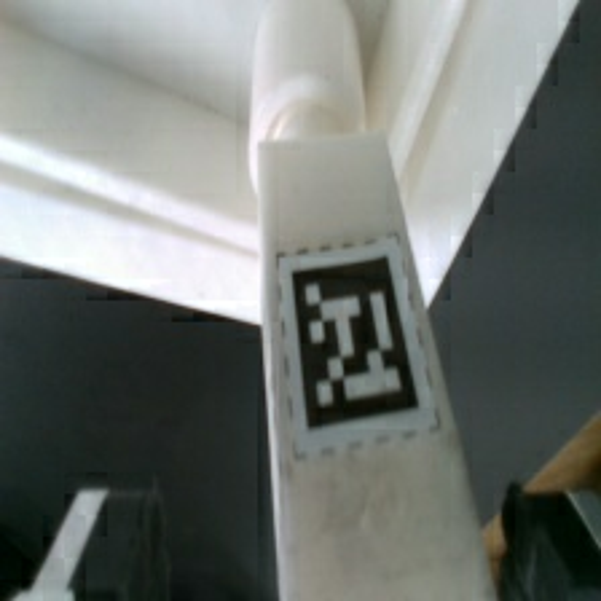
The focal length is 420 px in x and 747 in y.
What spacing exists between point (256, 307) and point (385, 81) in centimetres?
5.8

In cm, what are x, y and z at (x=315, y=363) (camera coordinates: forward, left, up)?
(7.6, -0.2, -0.7)

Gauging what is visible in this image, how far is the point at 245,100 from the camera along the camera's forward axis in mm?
137

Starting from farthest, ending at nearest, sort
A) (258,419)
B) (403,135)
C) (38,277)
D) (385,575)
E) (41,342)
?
(258,419) > (41,342) > (38,277) > (403,135) > (385,575)

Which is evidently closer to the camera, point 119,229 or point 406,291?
point 406,291

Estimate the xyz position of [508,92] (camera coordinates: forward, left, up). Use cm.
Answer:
(10.8, -5.2, 2.9)

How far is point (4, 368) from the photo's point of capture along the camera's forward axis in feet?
0.713

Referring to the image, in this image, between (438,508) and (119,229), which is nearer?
(438,508)

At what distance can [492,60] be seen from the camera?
10.4 cm

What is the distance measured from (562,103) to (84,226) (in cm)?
15.6

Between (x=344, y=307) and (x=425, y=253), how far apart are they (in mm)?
64

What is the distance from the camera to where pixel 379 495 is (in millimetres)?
68

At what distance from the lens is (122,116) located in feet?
0.415

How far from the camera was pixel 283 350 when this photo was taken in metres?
0.077

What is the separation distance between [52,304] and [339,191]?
0.525 feet

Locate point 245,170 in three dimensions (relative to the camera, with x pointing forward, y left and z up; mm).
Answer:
(133, 19, 22)

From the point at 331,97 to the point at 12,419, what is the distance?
0.757 feet

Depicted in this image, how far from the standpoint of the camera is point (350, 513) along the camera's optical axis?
2.62 inches

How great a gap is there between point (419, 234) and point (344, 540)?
80 mm

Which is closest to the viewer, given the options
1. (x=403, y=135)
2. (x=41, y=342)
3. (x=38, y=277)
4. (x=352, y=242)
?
(x=352, y=242)

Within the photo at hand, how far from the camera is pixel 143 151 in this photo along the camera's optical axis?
12.4 cm

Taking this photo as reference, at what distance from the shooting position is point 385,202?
0.090 m

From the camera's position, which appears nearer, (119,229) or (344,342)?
(344,342)
